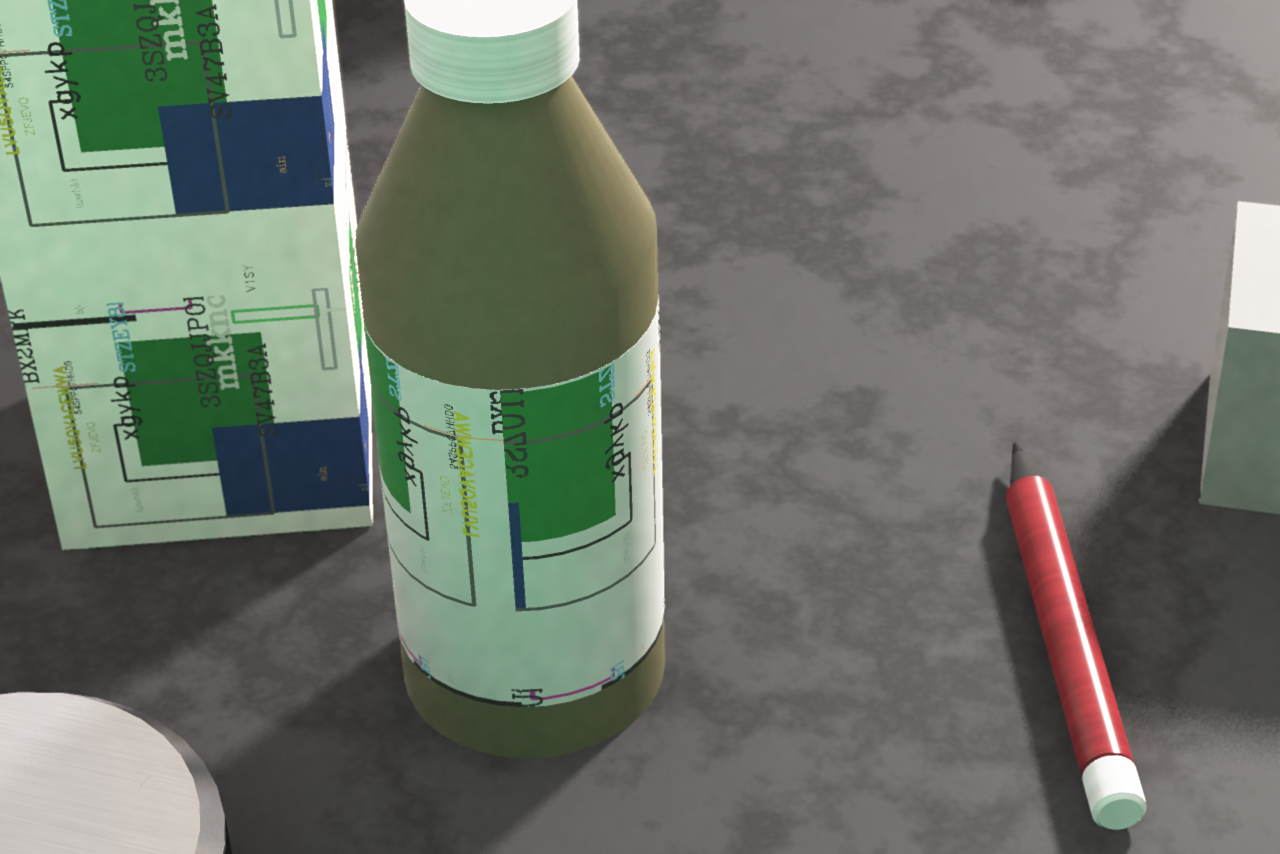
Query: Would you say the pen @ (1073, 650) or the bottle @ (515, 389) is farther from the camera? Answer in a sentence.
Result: Depth comparison of the pen @ (1073, 650) and the bottle @ (515, 389): the farther is the pen.
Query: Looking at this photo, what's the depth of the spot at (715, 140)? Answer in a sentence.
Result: The image puts the spot at (715, 140) at a depth of 68.4cm.
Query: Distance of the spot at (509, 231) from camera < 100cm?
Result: yes
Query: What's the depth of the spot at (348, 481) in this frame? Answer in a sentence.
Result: The spot at (348, 481) is at a depth of 54.6cm.
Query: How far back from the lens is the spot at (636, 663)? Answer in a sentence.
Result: The spot at (636, 663) lies at roughly 49.6cm from the camera.
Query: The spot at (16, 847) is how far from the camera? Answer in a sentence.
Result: Relative to the camera, the spot at (16, 847) sits at a depth of 43.5cm.
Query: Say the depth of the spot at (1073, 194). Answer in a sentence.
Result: Looking through the camera, the spot at (1073, 194) is about 65.8cm away.
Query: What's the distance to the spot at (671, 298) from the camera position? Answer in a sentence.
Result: The spot at (671, 298) has a depth from the camera of 62.4cm.
